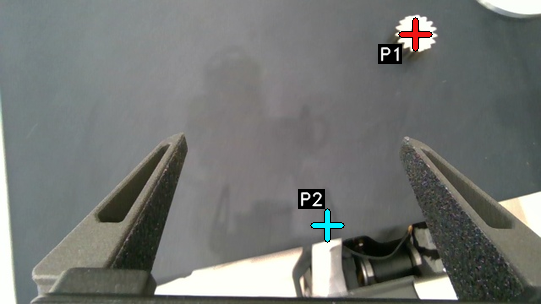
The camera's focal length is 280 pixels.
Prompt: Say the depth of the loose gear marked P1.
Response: About 30.5 cm.

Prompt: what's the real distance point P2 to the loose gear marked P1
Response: About 23.5 cm.

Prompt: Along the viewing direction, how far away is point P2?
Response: About 29.4 cm.

